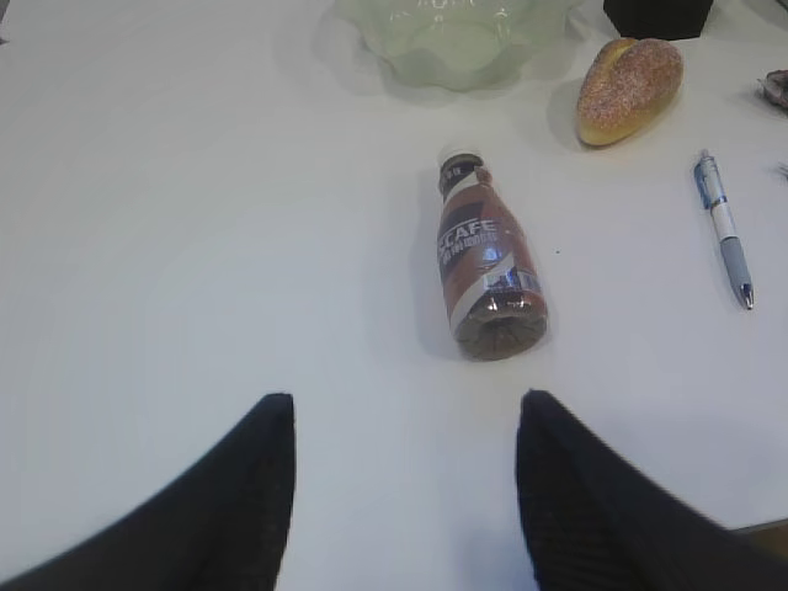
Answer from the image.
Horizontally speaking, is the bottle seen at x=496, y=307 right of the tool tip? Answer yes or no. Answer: Yes.
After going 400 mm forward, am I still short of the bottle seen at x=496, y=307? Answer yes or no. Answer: No.
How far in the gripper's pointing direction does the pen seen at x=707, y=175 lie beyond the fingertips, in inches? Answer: 13.9
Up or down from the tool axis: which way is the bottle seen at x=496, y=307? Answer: down
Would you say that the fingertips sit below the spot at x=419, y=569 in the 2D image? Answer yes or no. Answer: No.
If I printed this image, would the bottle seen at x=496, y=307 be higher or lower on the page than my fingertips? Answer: Higher.
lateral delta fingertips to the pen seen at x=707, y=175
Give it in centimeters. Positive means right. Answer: +22.9
